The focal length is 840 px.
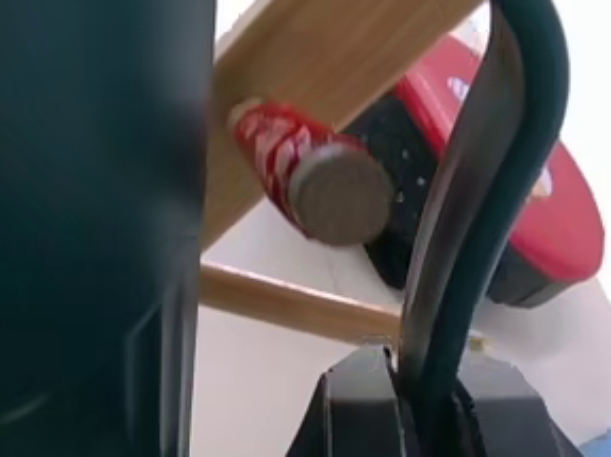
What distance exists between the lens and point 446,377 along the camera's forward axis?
7.7 centimetres

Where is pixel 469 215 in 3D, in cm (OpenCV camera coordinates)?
(1.4, -0.1, 7.2)

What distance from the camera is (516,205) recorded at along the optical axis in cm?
7.0

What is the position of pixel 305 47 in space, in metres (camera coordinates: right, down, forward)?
(0.000, -0.028, 0.138)

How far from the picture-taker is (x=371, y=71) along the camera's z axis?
0.139 m

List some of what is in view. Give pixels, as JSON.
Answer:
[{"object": "red-tipped peg", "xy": [286, 171]}]

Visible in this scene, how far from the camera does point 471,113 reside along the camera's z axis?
0.079m

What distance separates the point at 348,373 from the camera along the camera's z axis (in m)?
0.086

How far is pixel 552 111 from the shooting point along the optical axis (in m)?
0.065

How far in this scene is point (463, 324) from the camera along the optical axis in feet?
0.249

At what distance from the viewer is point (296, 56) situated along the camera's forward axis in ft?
0.454
